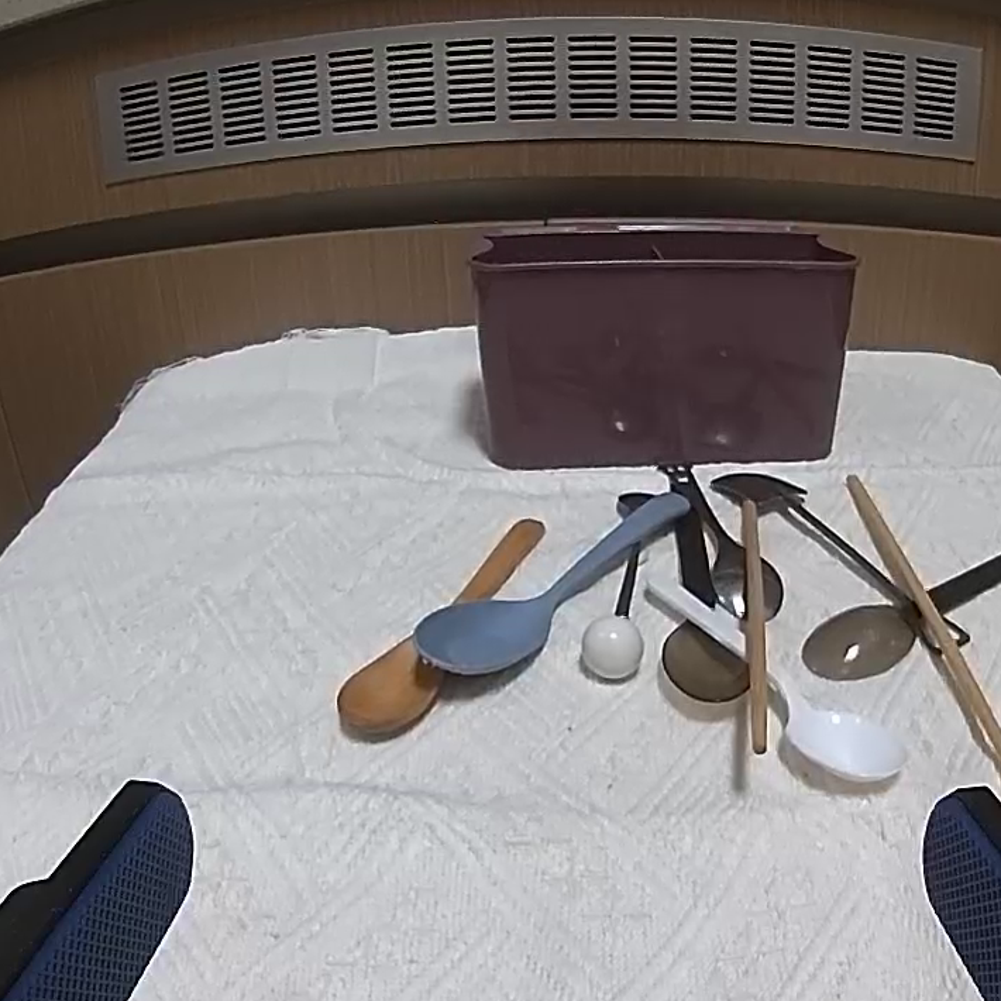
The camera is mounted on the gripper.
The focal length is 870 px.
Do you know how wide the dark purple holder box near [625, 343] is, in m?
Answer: Approximately 0.180 meters
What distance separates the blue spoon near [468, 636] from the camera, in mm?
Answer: Approximately 303 millimeters
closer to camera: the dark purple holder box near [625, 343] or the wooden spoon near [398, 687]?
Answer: The wooden spoon
